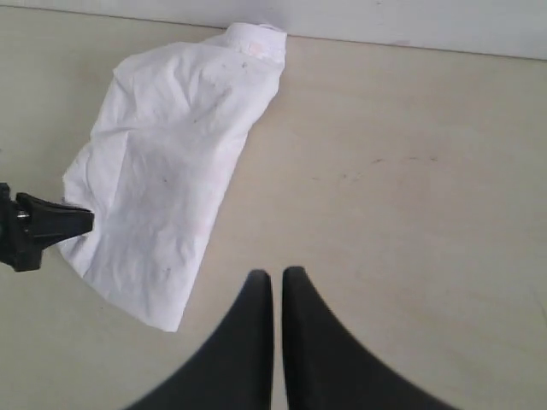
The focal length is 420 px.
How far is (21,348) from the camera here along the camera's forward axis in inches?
20.69

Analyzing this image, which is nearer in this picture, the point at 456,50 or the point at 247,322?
the point at 247,322

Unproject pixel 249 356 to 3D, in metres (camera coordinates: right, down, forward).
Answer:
(-0.004, 0.030, 0.075)

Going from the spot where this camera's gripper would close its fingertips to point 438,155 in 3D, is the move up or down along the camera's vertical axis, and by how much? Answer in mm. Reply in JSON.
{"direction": "up", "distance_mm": 62}

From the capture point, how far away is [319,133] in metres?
0.43

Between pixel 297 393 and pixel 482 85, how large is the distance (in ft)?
1.26

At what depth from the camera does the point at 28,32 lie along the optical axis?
0.69m

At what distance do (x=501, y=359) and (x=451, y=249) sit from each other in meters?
0.09

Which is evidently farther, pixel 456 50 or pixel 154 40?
pixel 154 40

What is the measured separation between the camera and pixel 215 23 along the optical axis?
1.673 feet

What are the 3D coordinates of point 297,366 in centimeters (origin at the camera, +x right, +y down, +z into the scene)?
(0.4, 3.1, 7.3)

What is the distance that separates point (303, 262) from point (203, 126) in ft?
0.56

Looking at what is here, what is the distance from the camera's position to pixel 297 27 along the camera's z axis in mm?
451

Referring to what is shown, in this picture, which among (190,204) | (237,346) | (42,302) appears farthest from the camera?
(42,302)

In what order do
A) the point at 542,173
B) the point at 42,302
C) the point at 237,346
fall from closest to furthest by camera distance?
the point at 237,346, the point at 542,173, the point at 42,302

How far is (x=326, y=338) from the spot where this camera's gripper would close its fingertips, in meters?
0.04

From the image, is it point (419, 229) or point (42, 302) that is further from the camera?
point (42, 302)

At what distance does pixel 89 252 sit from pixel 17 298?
0.14 metres

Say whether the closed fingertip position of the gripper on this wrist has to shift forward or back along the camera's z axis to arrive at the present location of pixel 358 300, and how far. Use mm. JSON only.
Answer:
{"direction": "forward", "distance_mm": 260}

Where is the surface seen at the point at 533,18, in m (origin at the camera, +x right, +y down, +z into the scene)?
(0.197, -0.128, 0.320)

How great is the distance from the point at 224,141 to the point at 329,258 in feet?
0.50

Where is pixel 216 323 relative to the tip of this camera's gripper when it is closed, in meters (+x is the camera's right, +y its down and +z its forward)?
(-0.058, 0.104, 0.309)

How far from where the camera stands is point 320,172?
0.42m

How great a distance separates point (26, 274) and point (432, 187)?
1.670 ft

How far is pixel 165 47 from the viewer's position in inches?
18.39

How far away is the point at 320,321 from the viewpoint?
87mm

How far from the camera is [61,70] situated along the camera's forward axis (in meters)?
0.63
